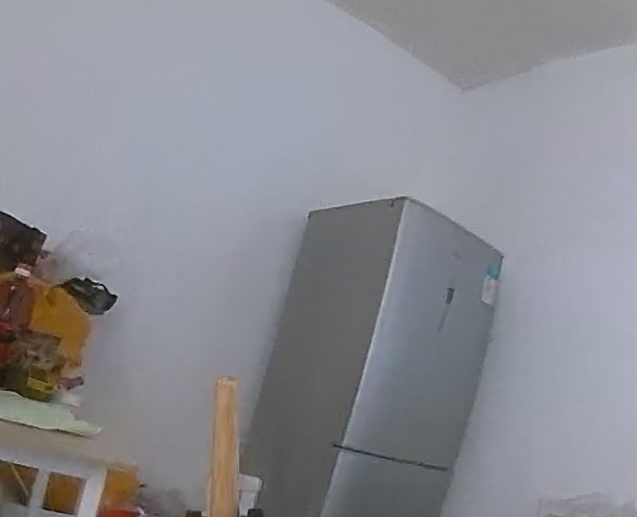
Operator: Could you estimate how far the grey fridge seen at (392, 408) is from the camera in meters?
Robot: Estimated at 1.99m.
Operator: Looking at this photo, is the point at (517, 245) or the point at (384, 327) farther from where the picture was taken?
Robot: The point at (517, 245) is deeper.
Operator: distance camera the point at (246, 308)
(Unit: meters)
Robot: 2.38m, roughly.
